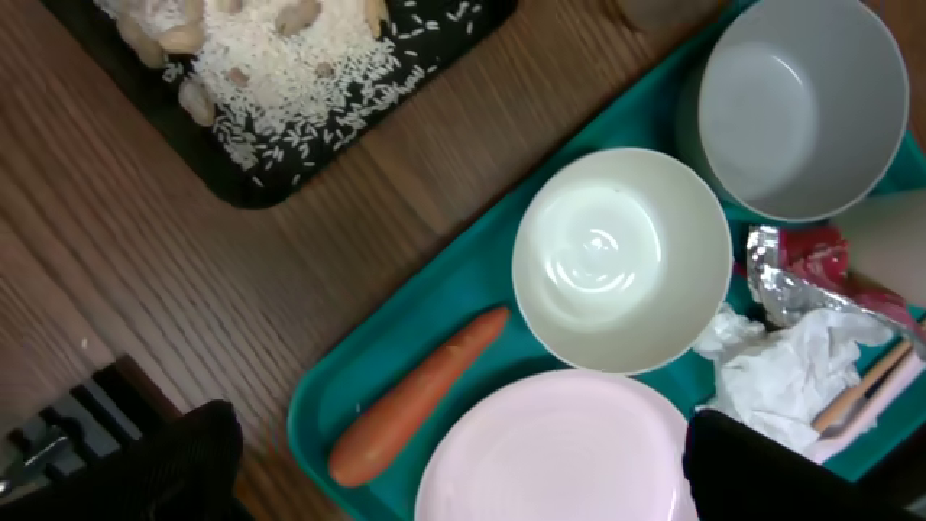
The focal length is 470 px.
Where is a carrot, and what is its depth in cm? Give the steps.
Pixel: (374, 439)
Edge pixels: (335, 480), (506, 309)
Size in the image = sqrt((506 - 335)^2 + (480 - 309)^2) = 242 px
Real size: about 13.4 cm
Depth = focal length * real size / size in the image = 470 * 13.4 / 242 = 26.0 cm
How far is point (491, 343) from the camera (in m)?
0.276
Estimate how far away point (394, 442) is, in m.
0.261
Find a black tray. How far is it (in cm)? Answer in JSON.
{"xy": [255, 188], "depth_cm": 25.9}
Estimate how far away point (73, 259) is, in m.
0.256
